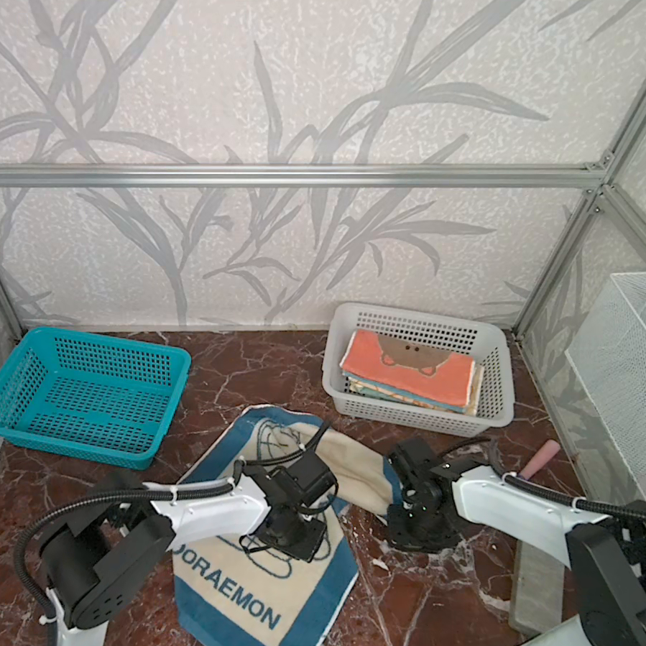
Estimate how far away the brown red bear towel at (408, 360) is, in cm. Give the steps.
Endpoints: (341, 338), (474, 381)
Actual size: about 28.0 cm
Apparent size = sqrt((474 - 341)^2 + (381 - 338)^2) = 140 px
Focal length: about 530 px
Depth = focal length * actual size / apparent size = 530 * 28.0 / 140 = 106.0 cm
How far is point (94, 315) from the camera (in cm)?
126.6
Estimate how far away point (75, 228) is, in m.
1.083
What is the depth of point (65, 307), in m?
1.251
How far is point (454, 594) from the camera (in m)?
0.862
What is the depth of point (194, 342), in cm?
123.0
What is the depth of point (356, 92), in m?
0.885
